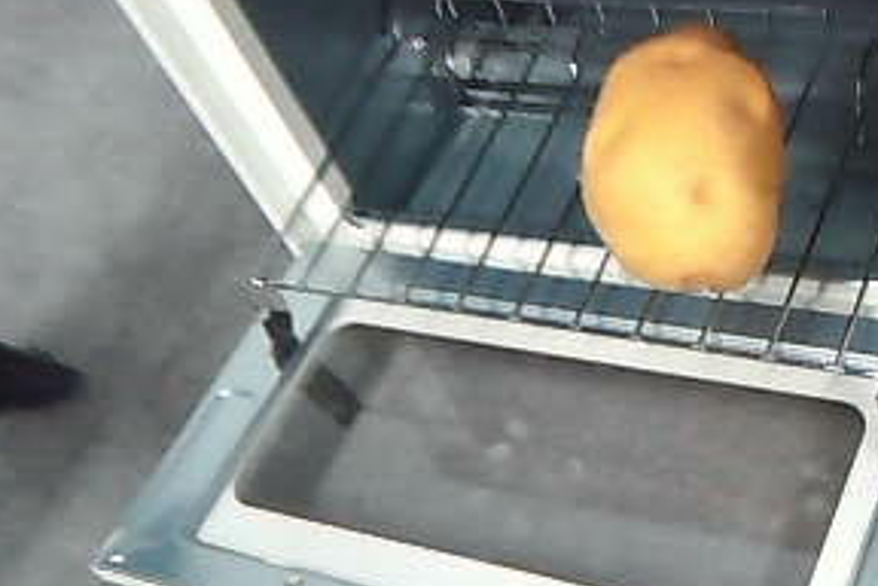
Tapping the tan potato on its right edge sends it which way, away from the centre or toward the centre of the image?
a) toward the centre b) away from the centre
a) toward the centre
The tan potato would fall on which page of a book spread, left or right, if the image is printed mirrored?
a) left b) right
a) left
